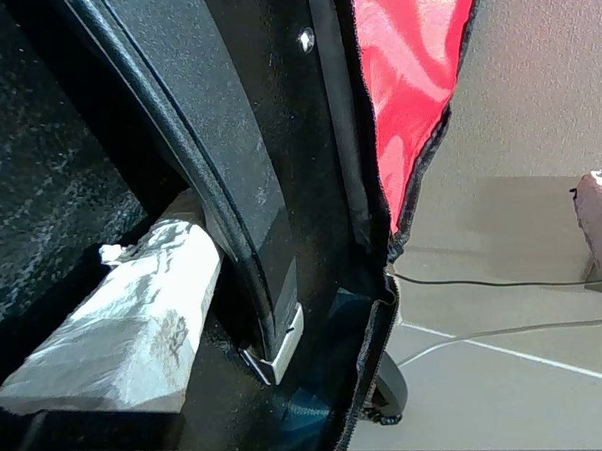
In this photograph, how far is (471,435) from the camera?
2.165 feet

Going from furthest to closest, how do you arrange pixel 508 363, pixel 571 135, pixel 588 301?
pixel 508 363 > pixel 588 301 > pixel 571 135

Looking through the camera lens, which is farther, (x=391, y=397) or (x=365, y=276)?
(x=391, y=397)

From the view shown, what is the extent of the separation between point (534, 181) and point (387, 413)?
40.9 centimetres

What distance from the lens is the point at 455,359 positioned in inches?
28.66

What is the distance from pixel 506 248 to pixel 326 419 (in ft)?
1.15

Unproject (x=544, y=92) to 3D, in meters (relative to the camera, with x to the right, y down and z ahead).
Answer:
(0.206, -0.113, 0.361)

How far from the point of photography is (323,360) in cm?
27.7

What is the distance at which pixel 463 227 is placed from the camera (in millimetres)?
530

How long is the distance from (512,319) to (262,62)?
58.0 cm

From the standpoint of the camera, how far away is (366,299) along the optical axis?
298 mm

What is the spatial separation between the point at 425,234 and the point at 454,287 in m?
0.11

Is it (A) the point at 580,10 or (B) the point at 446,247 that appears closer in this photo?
(A) the point at 580,10

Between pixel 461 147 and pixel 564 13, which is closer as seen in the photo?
pixel 564 13

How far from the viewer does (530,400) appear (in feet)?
2.10

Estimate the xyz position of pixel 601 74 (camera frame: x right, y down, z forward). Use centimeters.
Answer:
(23.6, -11.9, 32.8)

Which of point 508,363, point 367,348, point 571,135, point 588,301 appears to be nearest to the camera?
point 367,348

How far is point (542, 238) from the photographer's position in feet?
1.55

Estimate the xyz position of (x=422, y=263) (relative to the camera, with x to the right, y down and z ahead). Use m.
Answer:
(0.171, 0.053, 0.628)

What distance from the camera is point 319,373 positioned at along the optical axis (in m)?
0.27

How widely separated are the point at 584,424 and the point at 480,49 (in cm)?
55.9

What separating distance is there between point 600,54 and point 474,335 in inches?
19.22

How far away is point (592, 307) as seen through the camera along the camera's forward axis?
514 millimetres
